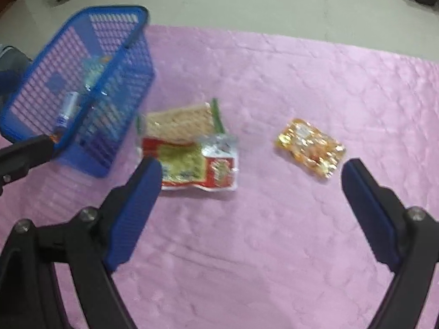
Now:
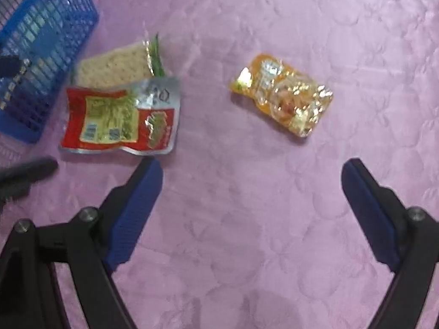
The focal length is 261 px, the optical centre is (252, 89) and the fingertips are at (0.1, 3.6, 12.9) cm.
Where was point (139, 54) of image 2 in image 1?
[201, 113]
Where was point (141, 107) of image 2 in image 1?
[207, 155]
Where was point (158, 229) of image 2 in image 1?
[223, 243]
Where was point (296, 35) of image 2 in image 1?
[320, 104]
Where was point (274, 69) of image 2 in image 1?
[305, 130]
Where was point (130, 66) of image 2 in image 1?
[195, 123]
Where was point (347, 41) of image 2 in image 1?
[356, 108]
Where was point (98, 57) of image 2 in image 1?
[164, 113]
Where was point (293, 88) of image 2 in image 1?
[318, 144]
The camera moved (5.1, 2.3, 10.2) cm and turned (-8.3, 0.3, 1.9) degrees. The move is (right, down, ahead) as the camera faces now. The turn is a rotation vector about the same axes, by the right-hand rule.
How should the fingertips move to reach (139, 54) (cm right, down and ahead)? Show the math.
In image 1: (201, 113)
Lens distortion: too large to triangulate
Estimated depth ≈ 27.1 cm
Right of the camera ≈ -12.6 cm
Down from the camera ≈ -4.0 cm
Offset = (right, down, depth) − fingertips = (-12.6, -4.0, 27.1) − (0.1, 3.6, 12.9) = (-12.7, -7.6, 14.2) cm
Between the fingers? no
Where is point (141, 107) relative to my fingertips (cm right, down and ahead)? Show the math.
In image 1: (207, 155)
Lens distortion: too large to triangulate
Estimated depth ≈ 24.6 cm
Right of the camera ≈ -11.1 cm
Down from the camera ≈ 1.8 cm
Offset = (right, down, depth) − fingertips = (-11.1, 1.8, 24.6) − (0.1, 3.6, 12.9) = (-11.2, -1.8, 11.7) cm
Between the fingers? no
